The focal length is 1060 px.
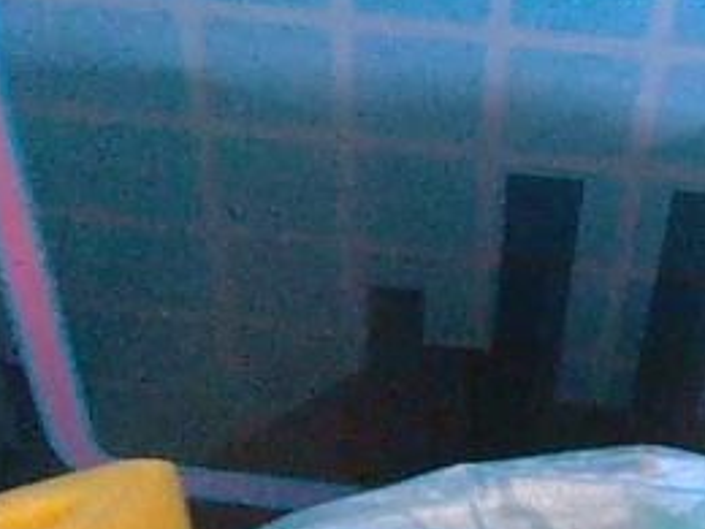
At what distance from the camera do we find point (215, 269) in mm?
313

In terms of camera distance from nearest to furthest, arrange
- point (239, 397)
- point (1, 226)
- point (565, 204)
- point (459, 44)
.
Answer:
point (459, 44) → point (565, 204) → point (1, 226) → point (239, 397)

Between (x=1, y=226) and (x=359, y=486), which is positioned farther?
(x=359, y=486)

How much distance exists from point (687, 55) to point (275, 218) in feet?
0.40

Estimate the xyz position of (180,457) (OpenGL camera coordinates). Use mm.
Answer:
(-56, -63, -375)

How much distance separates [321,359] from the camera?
1.083ft

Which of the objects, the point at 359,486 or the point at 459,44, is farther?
the point at 359,486

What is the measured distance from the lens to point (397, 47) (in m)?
0.25

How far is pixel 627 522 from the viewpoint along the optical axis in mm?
194

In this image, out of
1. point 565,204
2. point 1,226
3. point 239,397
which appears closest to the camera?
point 565,204

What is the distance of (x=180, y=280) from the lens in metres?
0.32

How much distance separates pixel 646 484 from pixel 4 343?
227mm

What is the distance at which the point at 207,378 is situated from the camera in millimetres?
345

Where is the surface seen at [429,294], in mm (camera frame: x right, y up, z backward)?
(22, -8, -303)

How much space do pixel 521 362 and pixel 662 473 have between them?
122 millimetres

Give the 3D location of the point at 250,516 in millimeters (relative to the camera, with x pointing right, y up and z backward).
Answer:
(-34, -87, -390)

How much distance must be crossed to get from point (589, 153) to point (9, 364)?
202 mm

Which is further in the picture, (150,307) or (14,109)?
(150,307)

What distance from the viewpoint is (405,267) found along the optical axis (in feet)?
0.98

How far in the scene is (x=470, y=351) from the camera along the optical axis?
0.32 metres

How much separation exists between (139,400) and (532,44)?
0.605 ft

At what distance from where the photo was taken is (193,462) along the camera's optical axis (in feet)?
1.23

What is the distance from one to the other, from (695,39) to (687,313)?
0.288ft
